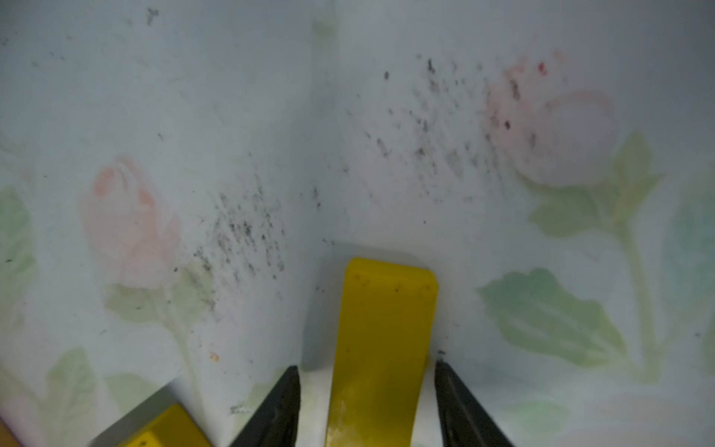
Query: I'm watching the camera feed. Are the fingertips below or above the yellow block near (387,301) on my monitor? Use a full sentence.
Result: The fingertips appear below the yellow block near (387,301) in the frame.
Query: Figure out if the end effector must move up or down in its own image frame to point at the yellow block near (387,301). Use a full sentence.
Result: For pointing at the yellow block near (387,301), the required shift in the wrist image is up.
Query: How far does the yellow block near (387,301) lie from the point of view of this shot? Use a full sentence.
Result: The camera depth at the yellow block near (387,301) is 8.0 centimeters.
